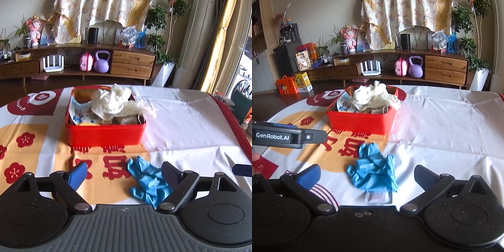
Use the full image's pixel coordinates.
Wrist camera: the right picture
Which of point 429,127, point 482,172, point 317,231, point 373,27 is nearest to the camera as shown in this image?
point 317,231

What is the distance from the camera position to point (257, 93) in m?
2.66

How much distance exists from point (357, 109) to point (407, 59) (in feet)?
4.63

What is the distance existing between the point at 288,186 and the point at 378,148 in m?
0.27

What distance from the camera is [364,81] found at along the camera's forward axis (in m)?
1.97

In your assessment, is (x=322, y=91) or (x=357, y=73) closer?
(x=357, y=73)

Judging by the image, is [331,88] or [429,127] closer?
[429,127]

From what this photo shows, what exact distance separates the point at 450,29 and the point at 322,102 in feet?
5.12

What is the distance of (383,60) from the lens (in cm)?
185.6

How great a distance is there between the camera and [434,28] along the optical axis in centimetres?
131.5

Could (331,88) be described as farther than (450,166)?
Yes

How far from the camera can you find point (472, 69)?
127.5 centimetres

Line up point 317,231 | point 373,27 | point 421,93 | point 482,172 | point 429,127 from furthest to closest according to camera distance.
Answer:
point 373,27
point 421,93
point 429,127
point 482,172
point 317,231

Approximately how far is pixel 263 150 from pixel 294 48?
226.2 centimetres

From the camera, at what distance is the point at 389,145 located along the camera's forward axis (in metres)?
0.33

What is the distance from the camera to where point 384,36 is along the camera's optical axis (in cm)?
156.3

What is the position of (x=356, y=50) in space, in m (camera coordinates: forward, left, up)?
(1.822, 0.291, 1.077)

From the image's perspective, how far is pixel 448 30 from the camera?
1217 mm

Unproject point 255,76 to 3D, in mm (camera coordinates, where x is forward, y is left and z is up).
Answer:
(2326, 2828, 1215)

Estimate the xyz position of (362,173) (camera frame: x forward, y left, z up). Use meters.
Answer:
(0.269, 0.030, -0.092)

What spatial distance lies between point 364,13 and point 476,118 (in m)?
1.73

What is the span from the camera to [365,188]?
243mm

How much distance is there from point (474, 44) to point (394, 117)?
1.60 metres
